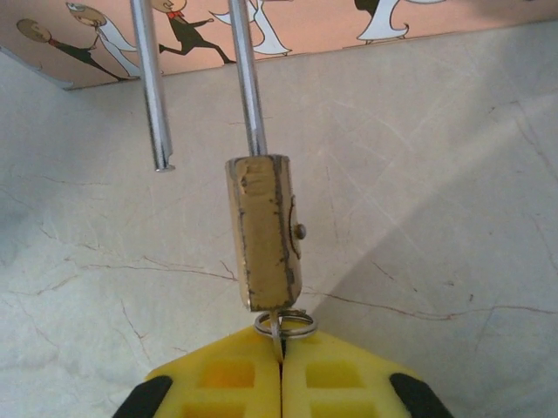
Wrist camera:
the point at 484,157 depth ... 0.089 m
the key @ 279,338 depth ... 0.074 m
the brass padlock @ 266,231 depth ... 0.062 m
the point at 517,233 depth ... 0.082 m
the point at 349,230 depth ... 0.098 m
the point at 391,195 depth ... 0.096 m
